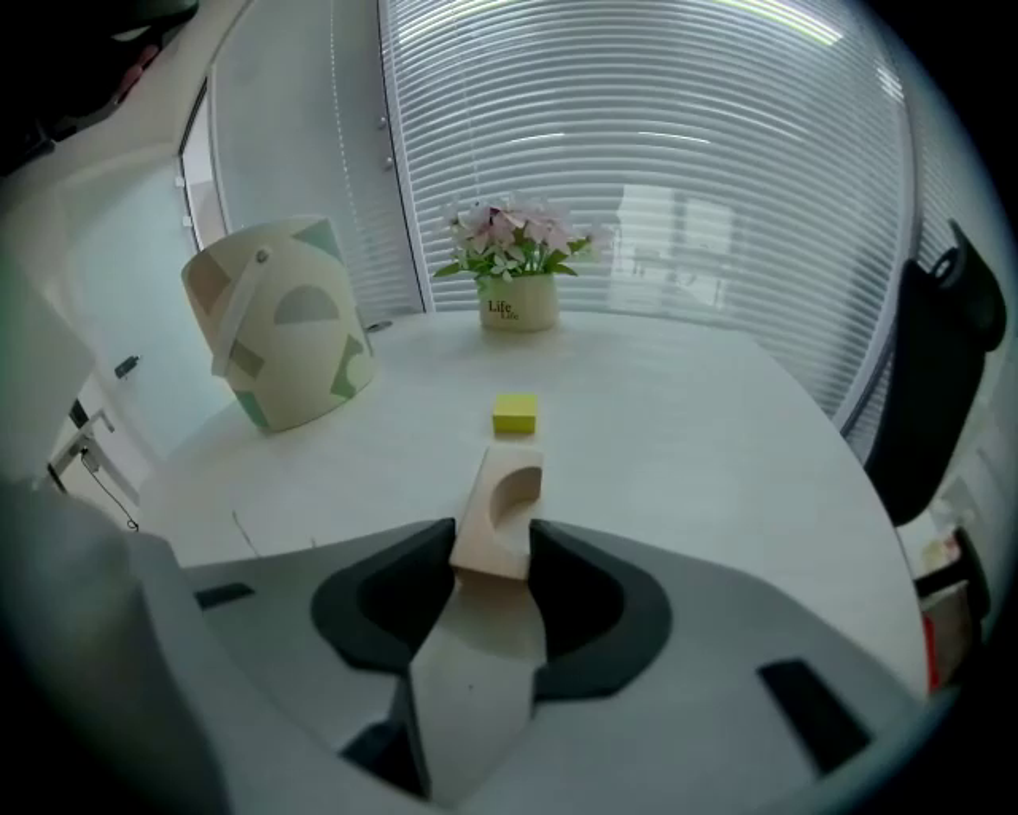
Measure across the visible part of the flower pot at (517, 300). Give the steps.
Physical size ≈ 11.3 cm
Edges: (479, 304), (557, 304)
Apparent size = 557 - 479 = 78 px
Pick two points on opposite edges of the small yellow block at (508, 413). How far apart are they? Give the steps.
Physical size ≈ 2.9 cm
Edges: (493, 413), (535, 413)
Apparent size = 535 - 493 = 42 px
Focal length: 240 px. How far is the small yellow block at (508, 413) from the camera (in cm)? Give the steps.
Distance from the camera = focal length * physical size / apparent size = 240 * 2.9 / 42 = 16.6 cm
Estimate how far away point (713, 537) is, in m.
0.091
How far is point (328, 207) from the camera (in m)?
0.433
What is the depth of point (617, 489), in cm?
12.5
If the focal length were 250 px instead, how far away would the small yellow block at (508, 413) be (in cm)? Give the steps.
Distance from the camera = focal length * physical size / apparent size = 250 * 2.9 / 42 = 17.3 cm
